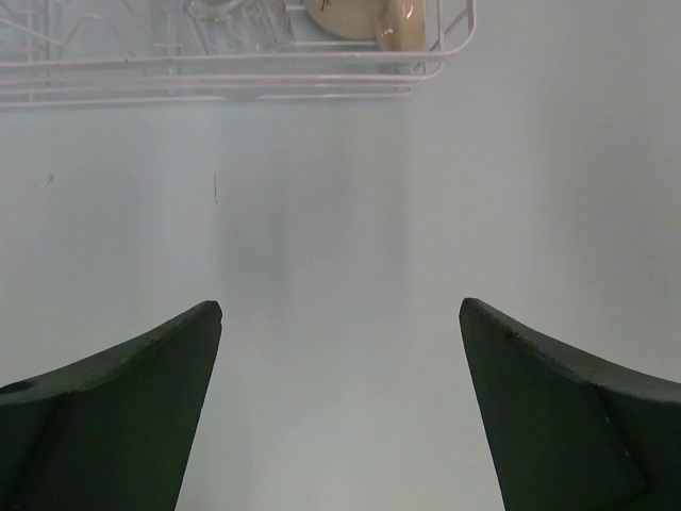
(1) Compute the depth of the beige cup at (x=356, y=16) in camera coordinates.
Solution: 0.301 m.
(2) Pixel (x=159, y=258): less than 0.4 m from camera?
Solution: Yes.
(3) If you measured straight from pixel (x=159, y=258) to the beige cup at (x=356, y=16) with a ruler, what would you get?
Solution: 0.244 m.
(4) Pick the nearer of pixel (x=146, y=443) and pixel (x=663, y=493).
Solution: Pixel (x=663, y=493).
